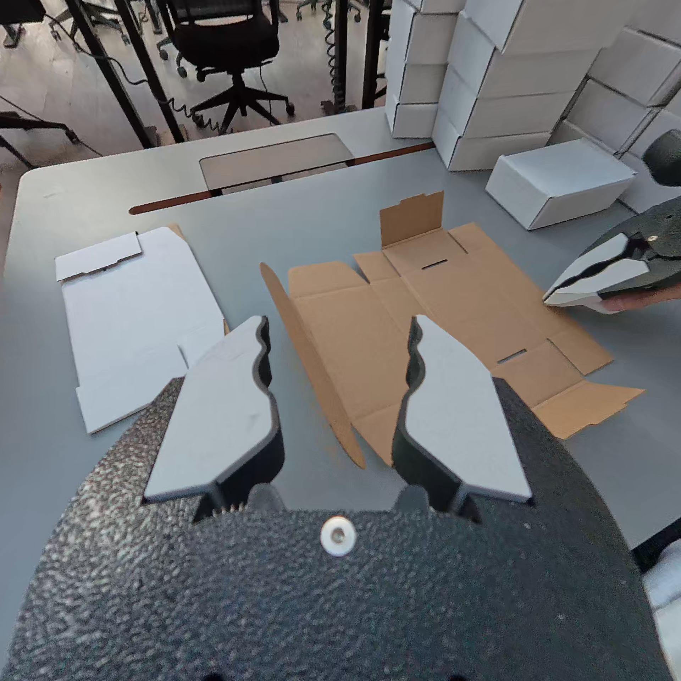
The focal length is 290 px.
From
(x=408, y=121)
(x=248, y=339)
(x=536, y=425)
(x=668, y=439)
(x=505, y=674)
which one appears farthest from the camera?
(x=408, y=121)

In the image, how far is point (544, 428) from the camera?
73mm

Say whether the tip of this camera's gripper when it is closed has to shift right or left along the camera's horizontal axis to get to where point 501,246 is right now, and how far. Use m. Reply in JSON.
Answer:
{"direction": "right", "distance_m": 0.227}

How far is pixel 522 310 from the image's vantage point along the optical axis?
347mm

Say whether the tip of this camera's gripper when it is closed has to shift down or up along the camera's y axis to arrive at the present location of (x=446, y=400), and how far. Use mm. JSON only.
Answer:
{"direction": "down", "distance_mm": 28}

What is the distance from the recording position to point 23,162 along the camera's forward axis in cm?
157.8

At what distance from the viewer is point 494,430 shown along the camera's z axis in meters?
0.07

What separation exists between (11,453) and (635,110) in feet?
2.72

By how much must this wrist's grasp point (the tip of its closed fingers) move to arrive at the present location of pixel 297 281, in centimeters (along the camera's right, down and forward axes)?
(-5.5, -6.4, 21.9)

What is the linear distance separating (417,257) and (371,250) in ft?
0.21

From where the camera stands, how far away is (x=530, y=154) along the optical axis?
0.42 metres

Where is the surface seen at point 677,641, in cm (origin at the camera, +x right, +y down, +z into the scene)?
(26.1, 23.3, 22.1)

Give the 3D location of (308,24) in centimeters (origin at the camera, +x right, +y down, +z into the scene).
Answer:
(-32.5, -323.6, 292.4)

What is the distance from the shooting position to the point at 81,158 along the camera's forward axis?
1.72 m

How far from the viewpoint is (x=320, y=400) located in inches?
9.62

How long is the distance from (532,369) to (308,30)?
13.285 ft

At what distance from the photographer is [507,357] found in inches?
12.44

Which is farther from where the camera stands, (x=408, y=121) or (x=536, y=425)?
(x=408, y=121)

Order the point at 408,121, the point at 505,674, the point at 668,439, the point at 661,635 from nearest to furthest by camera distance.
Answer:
the point at 505,674 < the point at 661,635 < the point at 668,439 < the point at 408,121

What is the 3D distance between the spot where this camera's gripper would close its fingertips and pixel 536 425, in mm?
92

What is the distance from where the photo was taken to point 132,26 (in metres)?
1.29

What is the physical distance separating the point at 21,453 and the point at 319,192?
46.9 centimetres

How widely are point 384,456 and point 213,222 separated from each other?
0.39 metres

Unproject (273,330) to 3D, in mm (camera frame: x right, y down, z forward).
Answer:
(-77, -11, 329)

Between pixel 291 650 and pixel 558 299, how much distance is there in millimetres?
402

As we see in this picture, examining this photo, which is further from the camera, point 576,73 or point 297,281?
point 576,73

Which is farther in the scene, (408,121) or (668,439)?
(408,121)
